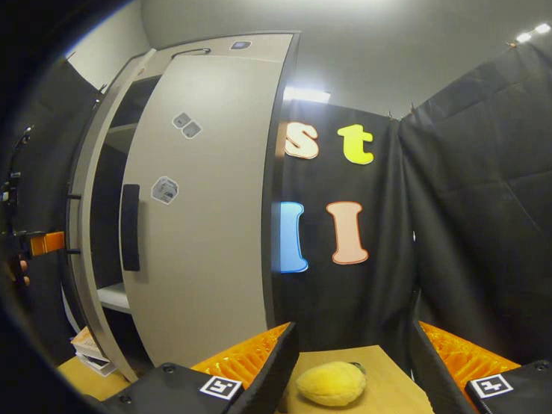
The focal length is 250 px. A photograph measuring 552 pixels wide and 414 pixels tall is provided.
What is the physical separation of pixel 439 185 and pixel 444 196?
0.062m

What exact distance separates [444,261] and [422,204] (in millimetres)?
319

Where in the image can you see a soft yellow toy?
(332, 383)

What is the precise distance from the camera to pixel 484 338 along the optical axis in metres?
0.450

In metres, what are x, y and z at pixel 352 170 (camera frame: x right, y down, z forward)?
(0.354, -0.198, 1.064)

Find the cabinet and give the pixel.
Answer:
(98, 196)

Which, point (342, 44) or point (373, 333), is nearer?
point (373, 333)

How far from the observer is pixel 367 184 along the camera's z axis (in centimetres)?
105.3

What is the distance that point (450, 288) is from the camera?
0.680m

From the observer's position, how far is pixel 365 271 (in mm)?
942

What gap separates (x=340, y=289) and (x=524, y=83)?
1.158m

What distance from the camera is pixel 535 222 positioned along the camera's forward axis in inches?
13.62

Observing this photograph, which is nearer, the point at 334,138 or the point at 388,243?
the point at 388,243

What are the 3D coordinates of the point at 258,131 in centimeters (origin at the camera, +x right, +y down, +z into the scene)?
(-3.7, -14.3, 39.0)

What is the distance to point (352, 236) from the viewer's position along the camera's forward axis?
97.1cm

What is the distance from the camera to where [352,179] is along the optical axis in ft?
3.440

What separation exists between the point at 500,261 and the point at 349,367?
603 millimetres

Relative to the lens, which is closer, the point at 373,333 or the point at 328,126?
the point at 373,333

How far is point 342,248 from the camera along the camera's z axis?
0.954 meters
